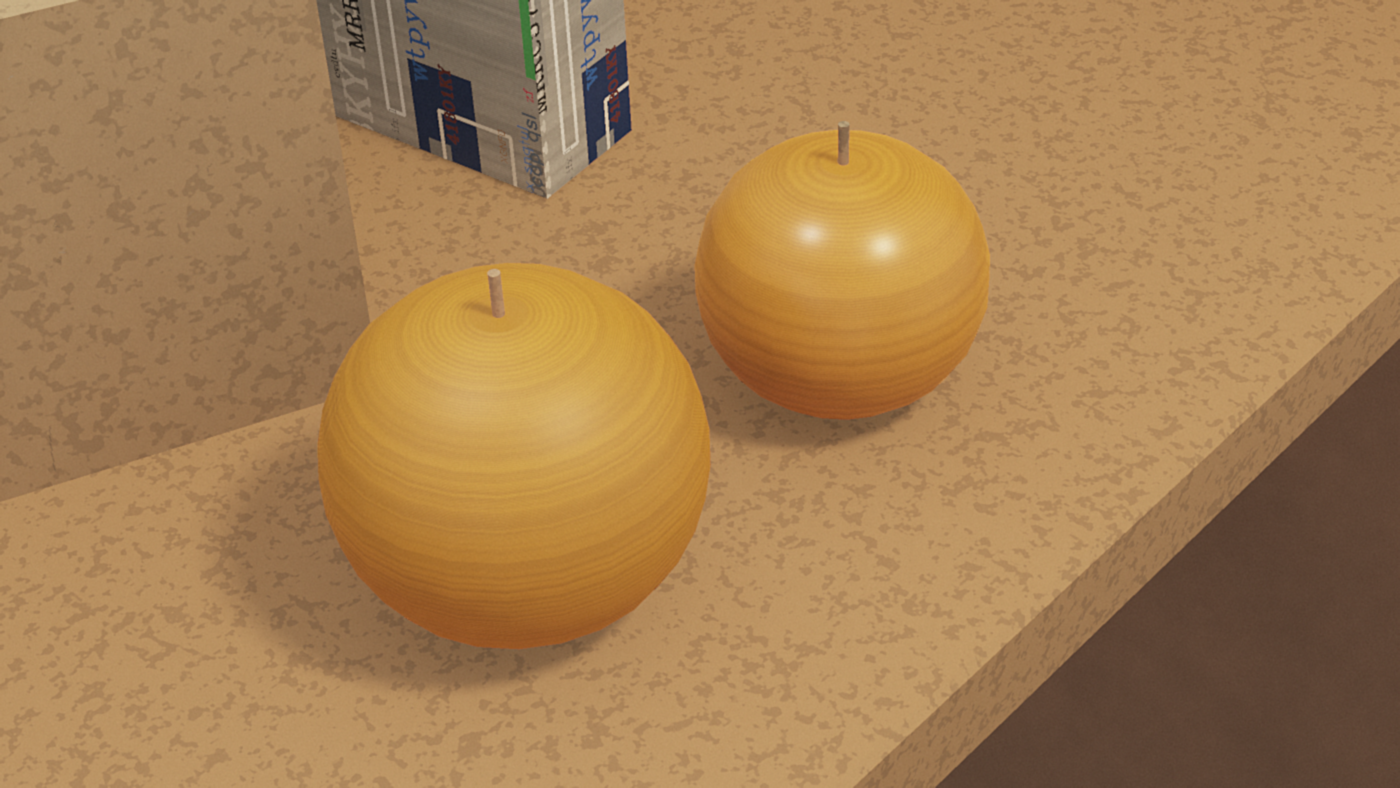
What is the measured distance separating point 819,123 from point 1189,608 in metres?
0.343

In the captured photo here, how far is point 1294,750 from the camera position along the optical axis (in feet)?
2.850

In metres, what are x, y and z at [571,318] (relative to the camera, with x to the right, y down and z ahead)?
(-0.025, -0.015, 0.431)

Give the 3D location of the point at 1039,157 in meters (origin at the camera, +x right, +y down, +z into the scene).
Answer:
(0.093, -0.065, 0.596)

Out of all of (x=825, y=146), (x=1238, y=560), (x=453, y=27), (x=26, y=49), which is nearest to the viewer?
(x=26, y=49)

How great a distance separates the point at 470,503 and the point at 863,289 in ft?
0.353

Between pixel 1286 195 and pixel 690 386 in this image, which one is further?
pixel 1286 195

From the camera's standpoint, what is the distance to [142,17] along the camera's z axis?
1.469 feet

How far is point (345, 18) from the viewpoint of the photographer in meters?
0.594

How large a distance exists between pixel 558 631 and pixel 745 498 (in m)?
0.076

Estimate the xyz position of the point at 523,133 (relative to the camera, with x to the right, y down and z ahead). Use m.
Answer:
(-0.047, -0.069, 0.578)

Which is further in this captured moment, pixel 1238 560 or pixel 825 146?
pixel 1238 560

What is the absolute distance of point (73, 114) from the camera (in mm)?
454

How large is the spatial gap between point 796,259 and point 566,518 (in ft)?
0.300

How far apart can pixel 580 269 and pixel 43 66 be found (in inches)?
6.36

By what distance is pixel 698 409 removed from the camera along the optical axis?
0.445 metres

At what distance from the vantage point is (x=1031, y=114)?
61.2cm

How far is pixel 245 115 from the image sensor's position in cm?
47.1

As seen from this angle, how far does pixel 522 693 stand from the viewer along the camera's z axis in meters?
0.454

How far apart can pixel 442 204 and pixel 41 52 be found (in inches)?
6.31

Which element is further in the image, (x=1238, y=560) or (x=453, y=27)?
(x=1238, y=560)

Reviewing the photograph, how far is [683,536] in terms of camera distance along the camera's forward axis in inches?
17.39

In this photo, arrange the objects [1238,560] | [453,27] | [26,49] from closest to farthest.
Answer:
[26,49] → [453,27] → [1238,560]
